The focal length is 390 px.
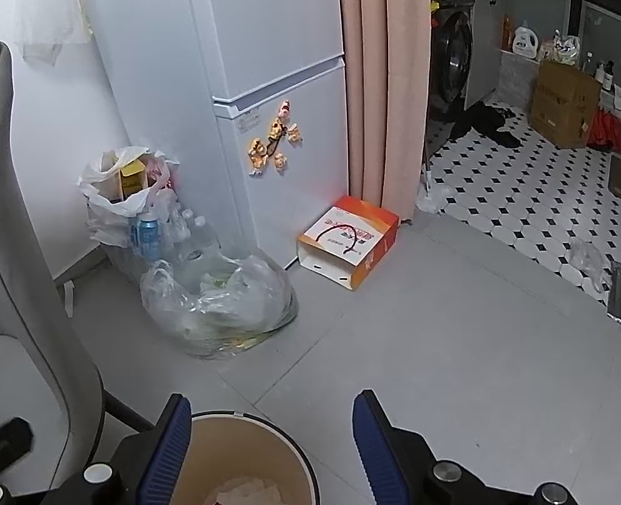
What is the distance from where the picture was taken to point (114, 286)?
118.6 centimetres

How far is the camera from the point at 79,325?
1.07m

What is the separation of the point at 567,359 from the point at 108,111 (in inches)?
62.30

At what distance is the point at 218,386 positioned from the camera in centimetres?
91.4

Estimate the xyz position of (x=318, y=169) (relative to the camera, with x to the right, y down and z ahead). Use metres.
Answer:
(0.025, -0.242, 1.108)

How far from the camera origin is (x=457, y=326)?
3.342 ft

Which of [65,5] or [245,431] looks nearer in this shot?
[245,431]

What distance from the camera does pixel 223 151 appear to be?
857 mm

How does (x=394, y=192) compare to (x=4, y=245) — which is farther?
(x=394, y=192)

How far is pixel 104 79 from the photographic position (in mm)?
983

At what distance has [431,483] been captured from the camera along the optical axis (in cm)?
7.0

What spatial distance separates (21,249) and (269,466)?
46.9cm

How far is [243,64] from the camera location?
731 mm

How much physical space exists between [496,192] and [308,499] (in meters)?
1.47

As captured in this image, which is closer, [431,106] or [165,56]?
[165,56]

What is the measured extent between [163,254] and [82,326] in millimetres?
429

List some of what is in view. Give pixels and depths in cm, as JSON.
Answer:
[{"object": "fridge", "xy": [263, 26], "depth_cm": 72.6}]

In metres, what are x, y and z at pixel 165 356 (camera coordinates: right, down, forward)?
(-0.399, 0.284, 0.980)
